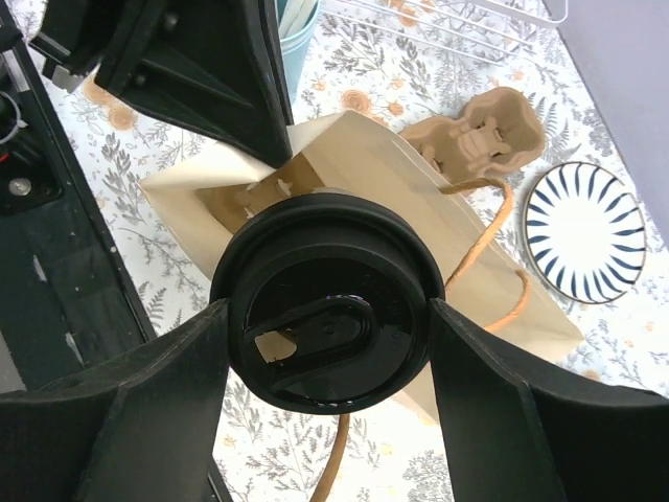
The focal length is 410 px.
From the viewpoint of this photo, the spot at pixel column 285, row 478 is 46 centimetres away.
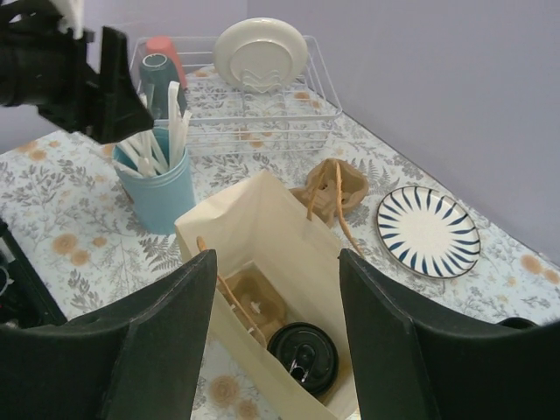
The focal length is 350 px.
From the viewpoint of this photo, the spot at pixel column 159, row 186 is 50 centimetres away.
